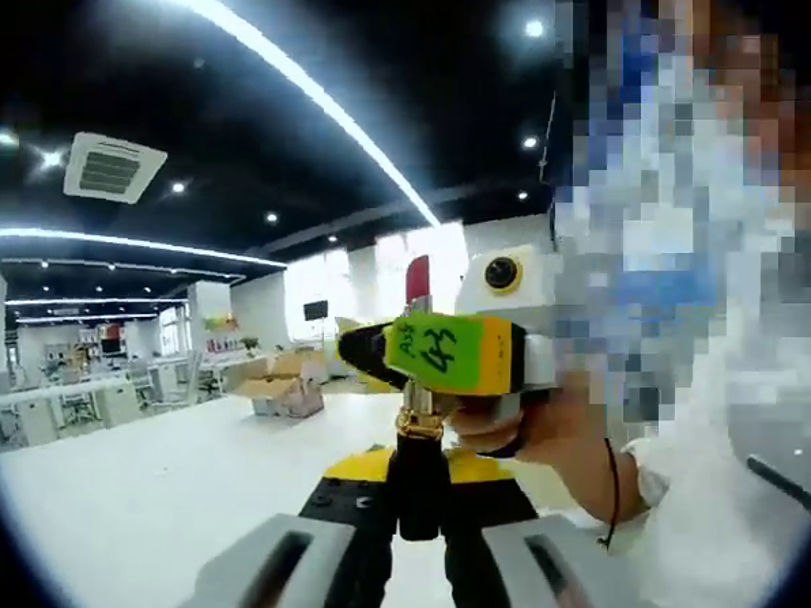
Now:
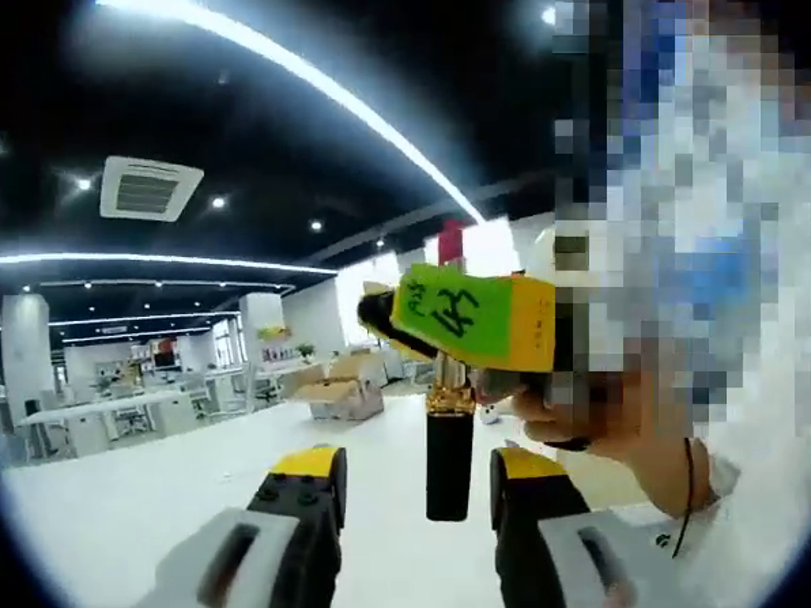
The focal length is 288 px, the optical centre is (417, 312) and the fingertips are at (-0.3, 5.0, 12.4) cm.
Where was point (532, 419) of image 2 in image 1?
[471, 433]
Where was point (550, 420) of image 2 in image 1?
[487, 433]
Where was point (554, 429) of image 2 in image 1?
[489, 439]
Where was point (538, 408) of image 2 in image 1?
[481, 424]
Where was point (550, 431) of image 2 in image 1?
[485, 442]
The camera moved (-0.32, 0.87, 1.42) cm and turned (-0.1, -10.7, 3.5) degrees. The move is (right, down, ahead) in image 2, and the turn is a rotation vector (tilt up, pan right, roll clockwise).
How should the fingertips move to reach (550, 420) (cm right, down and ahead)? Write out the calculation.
In image 1: (487, 433)
Lens distortion: too large to triangulate
Depth ~ 15.8 cm
Right of the camera ~ 8.4 cm
Down from the camera ~ 6.8 cm
Offset = (right, down, depth) - fingertips = (8.4, 6.8, 15.8) - (-0.3, 5.0, 12.4) = (8.7, 1.8, 3.4) cm
Between the fingers? no
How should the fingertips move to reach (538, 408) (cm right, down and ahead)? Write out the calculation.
In image 1: (481, 424)
Lens distortion: too large to triangulate
Depth ~ 16.0 cm
Right of the camera ~ 7.5 cm
Down from the camera ~ 6.0 cm
Offset = (right, down, depth) - fingertips = (7.5, 6.0, 16.0) - (-0.3, 5.0, 12.4) = (7.8, 1.0, 3.6) cm
Between the fingers? no
